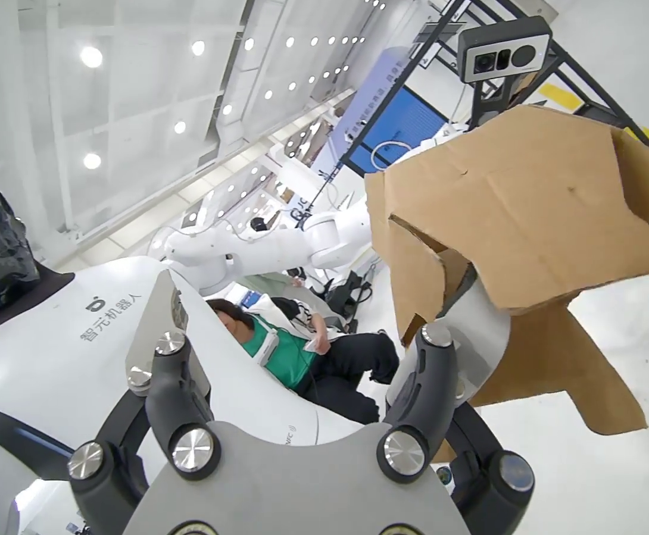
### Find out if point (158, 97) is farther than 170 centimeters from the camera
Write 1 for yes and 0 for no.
1

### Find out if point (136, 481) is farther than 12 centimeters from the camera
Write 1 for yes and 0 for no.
0

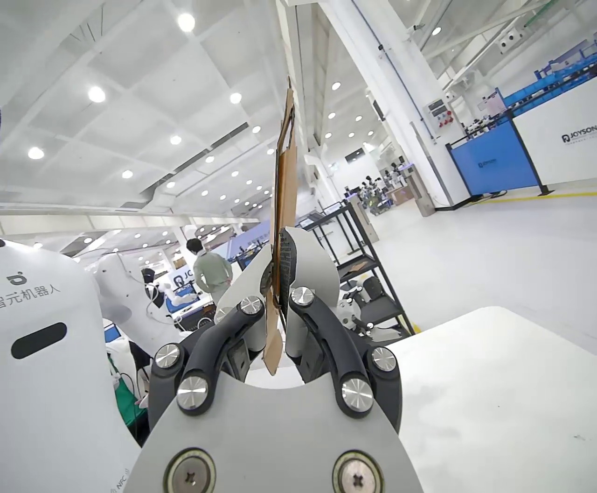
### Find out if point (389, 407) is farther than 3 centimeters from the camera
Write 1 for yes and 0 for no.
1

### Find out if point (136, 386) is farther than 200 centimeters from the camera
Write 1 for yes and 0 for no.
0

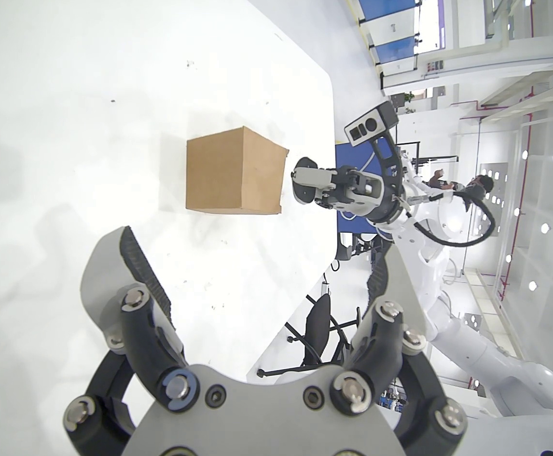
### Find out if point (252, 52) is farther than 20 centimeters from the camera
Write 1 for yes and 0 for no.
1

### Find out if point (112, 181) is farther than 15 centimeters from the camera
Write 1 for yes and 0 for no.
1

